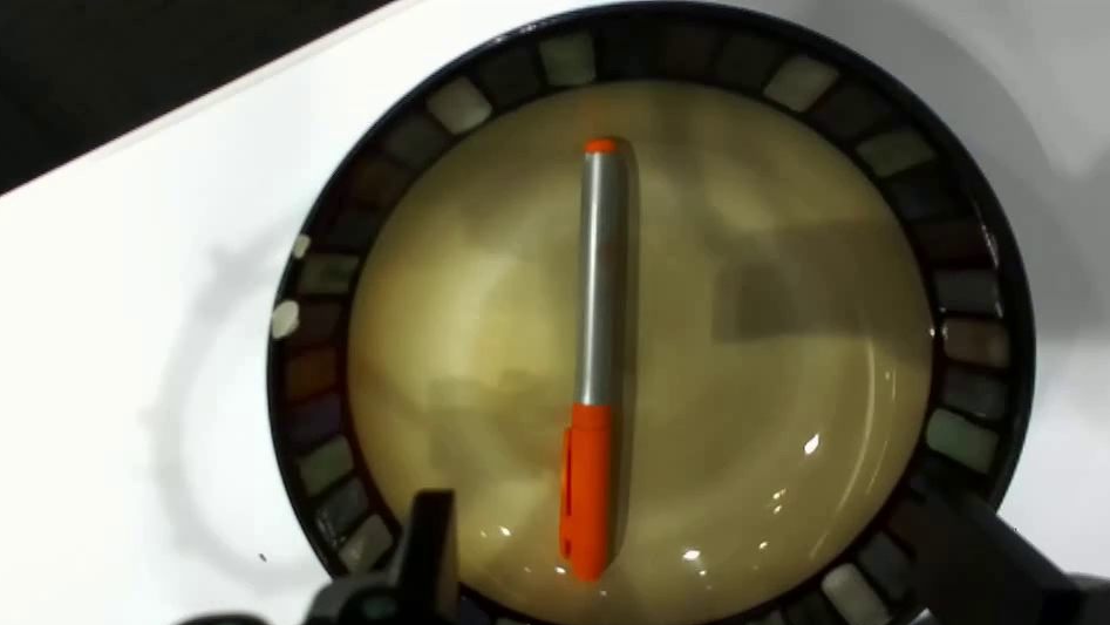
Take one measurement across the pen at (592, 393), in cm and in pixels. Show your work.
Real size ~ 13.9 cm
Edges: (582, 579), (606, 139)
Size in the image = sqrt((606 - 582)**2 + (579 - 139)**2) = 441 px
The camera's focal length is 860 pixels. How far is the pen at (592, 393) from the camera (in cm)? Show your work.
Distance from the camera = focal length * real size / size in the image = 860 * 13.9 / 441 = 27.1 cm
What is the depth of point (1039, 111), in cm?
25.6
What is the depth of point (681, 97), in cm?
22.6
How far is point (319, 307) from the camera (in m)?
0.233
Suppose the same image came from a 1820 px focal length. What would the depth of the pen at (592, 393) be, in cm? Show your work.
Distance from the camera = focal length * real size / size in the image = 1820 * 13.9 / 441 = 57.4 cm
